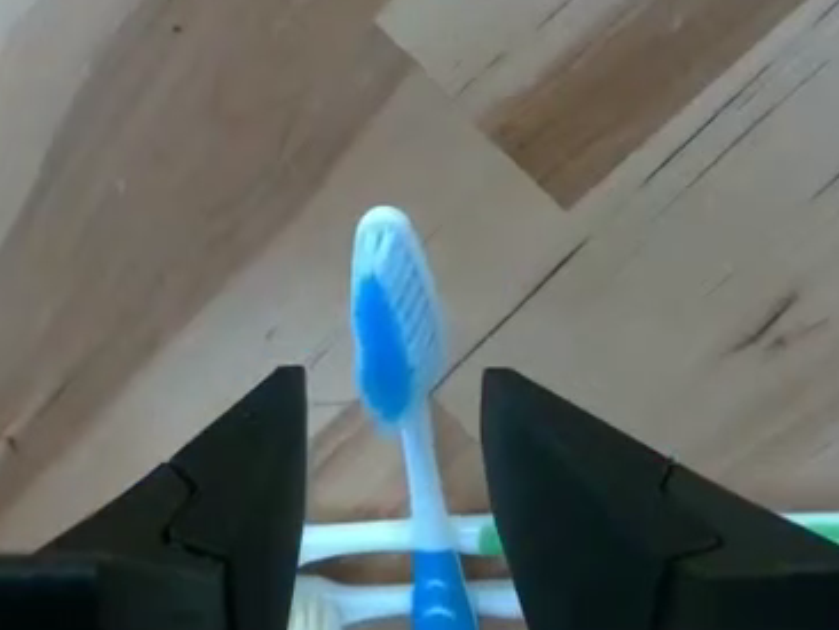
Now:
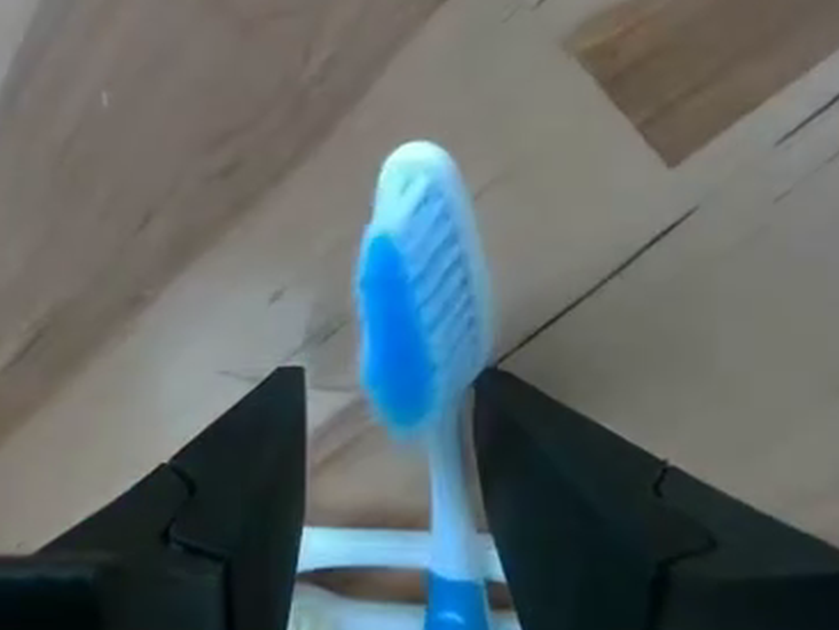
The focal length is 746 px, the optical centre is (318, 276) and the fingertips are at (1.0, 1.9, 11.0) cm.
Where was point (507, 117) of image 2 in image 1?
[441, 181]
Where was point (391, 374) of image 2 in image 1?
[379, 377]
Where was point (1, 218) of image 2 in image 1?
[34, 286]
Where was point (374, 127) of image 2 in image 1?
[343, 196]
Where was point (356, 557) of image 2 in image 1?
[352, 546]
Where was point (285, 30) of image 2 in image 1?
[264, 127]
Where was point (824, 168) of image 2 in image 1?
[674, 203]
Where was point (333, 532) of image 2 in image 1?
[333, 520]
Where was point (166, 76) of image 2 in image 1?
[171, 166]
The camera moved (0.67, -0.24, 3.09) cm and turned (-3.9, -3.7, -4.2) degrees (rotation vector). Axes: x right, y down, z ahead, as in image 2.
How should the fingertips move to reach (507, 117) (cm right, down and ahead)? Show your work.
Match in image 1: (441, 181)
Lens distortion: small
Without the rotation = (441, 181) rotated by (3.9, 3.7, 4.2) degrees = (501, 139)
Disparity in y = 139 - 117 = 22 px
Pixels from centre = 139 - 276 = -137 px
Depth = (focal length × move down - pixels from centre × move ahead) / disparity = (746 × (-0.24) - (-137) × 3.09) / 22 = (-179.04 - (-423.33)) / 22 = 244.29 / 22 = 11.1 cm
Right of the camera = (x - centre x) × depth / focal length = (507 - 318) × 11.1 / 746 = 2.8 cm
Down from the camera = (y - centre y) × depth / focal length = (117 - 276) × 11.1 / 746 = -2.4 cm
From the fingertips = (right, down, depth) - fingertips = (2.8, -2.4, 11.1) - (1.0, 1.9, 11.0) = (1.8, -4.3, 0.1) cm
Would closing now pinch that exact spot? no
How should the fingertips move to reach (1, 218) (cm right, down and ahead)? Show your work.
Match in image 1: (34, 286)
Lens distortion: small
Without the rotation = (34, 286) rotated by (3.9, 3.7, 4.2) degrees = (89, 217)
Disparity in x = 89 - 1 = 88 px
Pixels from centre = 89 - 318 = -229 px
Depth = (focal length × move right - pixels from centre × move ahead) / disparity = (746 × 0.67 - (-229) × 3.09) / 88 = (499.82 - (-707.61)) / 88 = 1207.43 / 88 = 13.7 cm
Right of the camera = (x - centre x) × depth / focal length = (1 - 318) × 13.7 / 746 = -5.8 cm
Down from the camera = (y - centre y) × depth / focal length = (218 - 276) × 13.7 / 746 = -1.1 cm
From the fingertips = (right, down, depth) - fingertips = (-5.8, -1.1, 13.7) - (1.0, 1.9, 11.0) = (-6.8, -3.0, 2.7) cm
Would closing now pinch that exact spot? no
